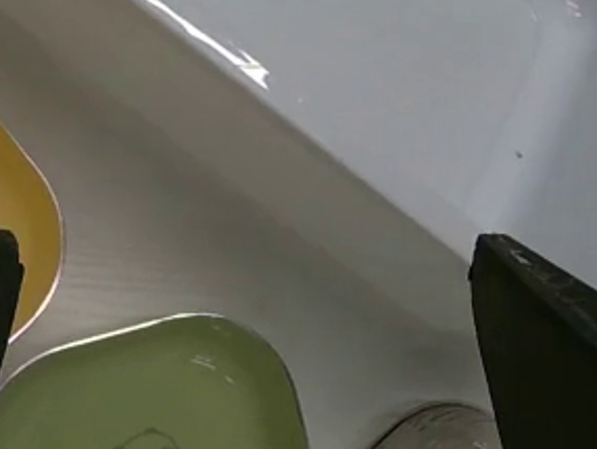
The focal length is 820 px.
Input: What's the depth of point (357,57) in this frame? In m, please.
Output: Roughly 0.453 m.
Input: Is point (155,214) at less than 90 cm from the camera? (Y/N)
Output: Y.
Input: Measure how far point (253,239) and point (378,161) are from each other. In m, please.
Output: Roughly 0.144 m.
